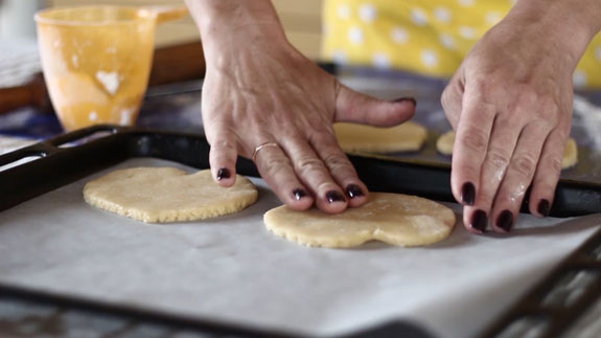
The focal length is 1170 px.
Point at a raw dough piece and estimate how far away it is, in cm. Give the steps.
Position in the image: (366, 222)
Edges: (268, 226), (454, 220)
Size in the image = √((454 - 268)² + (226 - 220)²) = 186 px
Real size ≈ 11.5 cm
Distance = focal length · real size / size in the image = 1170 · 11.5 / 186 = 72.3 cm
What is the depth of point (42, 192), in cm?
78.5
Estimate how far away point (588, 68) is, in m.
1.08
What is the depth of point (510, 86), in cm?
76.7
